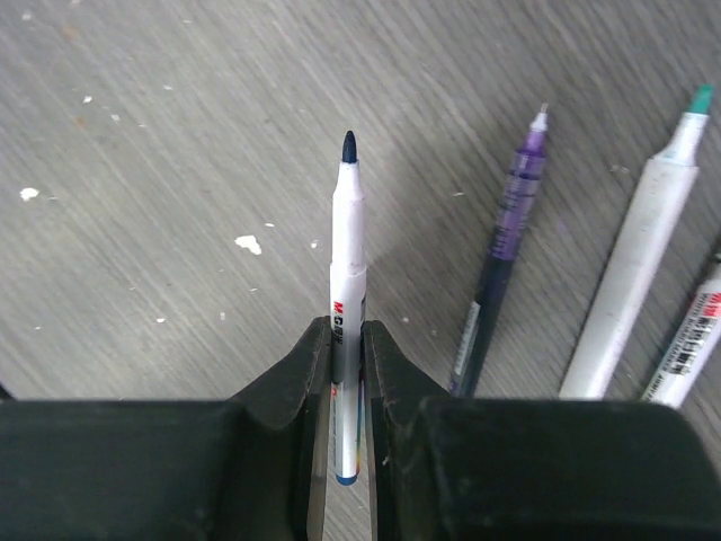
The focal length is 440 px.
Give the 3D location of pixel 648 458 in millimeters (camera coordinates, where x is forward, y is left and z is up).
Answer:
(31, -21, -13)

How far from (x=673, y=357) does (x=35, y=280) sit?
268mm

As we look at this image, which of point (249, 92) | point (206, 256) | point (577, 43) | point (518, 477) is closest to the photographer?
point (518, 477)

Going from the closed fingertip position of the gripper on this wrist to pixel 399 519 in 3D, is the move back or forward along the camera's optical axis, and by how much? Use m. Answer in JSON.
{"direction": "back", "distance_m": 0.087}

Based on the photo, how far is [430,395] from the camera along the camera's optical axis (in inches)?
3.28

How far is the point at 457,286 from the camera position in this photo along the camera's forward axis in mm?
158

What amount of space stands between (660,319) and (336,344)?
107mm

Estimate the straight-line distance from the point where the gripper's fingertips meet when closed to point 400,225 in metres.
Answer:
0.040

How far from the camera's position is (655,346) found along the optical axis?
0.148 metres

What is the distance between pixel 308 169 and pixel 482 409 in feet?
0.442

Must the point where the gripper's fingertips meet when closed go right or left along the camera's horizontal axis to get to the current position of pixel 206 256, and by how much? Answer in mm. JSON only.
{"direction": "left", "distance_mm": 59}

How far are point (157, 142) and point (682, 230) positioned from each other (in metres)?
0.183

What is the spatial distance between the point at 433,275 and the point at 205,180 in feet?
0.306

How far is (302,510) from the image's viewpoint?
0.227ft

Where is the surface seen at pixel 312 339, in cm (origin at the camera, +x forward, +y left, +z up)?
(12.0, 1.1, -1.7)

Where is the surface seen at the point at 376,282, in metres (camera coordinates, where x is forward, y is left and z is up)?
(0.166, -0.008, -0.003)

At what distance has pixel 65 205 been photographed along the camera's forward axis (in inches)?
7.52

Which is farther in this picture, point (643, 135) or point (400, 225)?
point (400, 225)

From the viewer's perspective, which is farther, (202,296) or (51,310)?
(51,310)

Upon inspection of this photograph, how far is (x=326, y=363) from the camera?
10.7 cm

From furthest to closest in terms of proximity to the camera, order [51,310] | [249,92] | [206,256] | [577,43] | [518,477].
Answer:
1. [51,310]
2. [206,256]
3. [249,92]
4. [577,43]
5. [518,477]

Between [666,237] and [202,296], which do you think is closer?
[666,237]

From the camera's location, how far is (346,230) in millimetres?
123

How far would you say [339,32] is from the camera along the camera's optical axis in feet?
0.452

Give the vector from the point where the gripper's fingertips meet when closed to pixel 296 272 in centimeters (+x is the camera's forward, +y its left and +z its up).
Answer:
(2.4, 2.0, 1.9)

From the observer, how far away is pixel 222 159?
16.4 centimetres

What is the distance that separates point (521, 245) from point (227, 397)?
0.483ft
